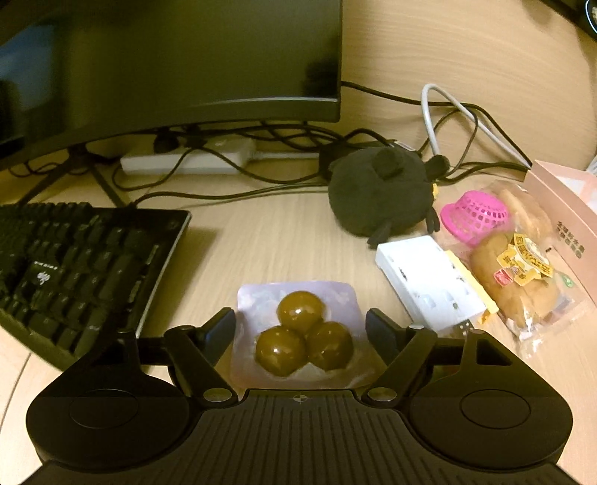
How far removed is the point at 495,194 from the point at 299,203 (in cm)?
20.3

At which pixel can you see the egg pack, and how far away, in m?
[297,332], 0.136 m

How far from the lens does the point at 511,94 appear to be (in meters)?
0.255

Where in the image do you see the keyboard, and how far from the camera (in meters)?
[75, 269], 0.141 meters

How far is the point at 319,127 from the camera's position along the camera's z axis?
320 millimetres

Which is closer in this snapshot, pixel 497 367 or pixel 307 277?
pixel 497 367

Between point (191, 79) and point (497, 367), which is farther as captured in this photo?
point (191, 79)

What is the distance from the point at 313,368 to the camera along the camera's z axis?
127 millimetres

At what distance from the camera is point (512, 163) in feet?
1.021

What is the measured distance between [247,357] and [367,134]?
0.873 feet

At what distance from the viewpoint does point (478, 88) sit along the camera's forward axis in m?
0.264

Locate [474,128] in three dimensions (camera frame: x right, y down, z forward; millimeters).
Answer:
(219, -146, 280)

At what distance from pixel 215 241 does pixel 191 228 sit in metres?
0.032

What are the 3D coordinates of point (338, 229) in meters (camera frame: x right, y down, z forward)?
(0.033, -0.014, 0.235)

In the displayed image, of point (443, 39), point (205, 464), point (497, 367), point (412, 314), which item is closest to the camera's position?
point (205, 464)

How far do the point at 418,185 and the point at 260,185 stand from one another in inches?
6.37

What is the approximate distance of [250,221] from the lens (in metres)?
0.243

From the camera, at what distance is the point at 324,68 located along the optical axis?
0.165 metres

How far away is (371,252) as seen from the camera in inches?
8.37
